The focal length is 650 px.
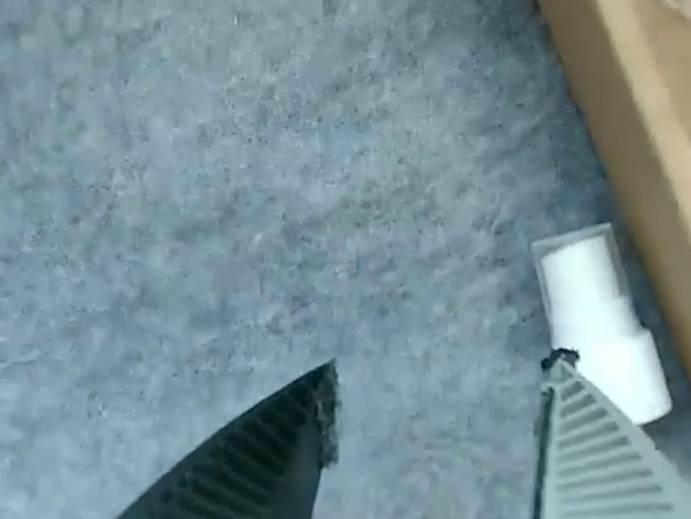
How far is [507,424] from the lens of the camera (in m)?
0.154

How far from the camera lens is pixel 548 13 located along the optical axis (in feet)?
0.456

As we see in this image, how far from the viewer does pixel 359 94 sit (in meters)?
0.153

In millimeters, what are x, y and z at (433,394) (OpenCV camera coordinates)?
(21, 33, 156)

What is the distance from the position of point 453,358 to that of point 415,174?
45 mm

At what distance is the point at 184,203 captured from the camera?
0.161 metres

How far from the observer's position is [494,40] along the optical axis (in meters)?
0.148

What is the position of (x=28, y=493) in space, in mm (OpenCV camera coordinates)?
(-85, 62, 173)

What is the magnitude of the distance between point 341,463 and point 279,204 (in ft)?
0.217

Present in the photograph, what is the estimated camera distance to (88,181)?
16.4 cm

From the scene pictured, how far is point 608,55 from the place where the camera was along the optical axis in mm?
111

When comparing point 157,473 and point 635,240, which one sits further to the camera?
point 157,473

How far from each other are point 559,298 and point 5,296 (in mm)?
137

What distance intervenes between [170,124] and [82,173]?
26 millimetres

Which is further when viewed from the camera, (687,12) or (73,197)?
(73,197)

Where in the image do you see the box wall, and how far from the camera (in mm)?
(644,233), 133 mm

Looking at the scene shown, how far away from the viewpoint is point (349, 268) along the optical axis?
6.17 inches

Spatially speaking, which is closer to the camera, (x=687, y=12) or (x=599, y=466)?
(x=599, y=466)
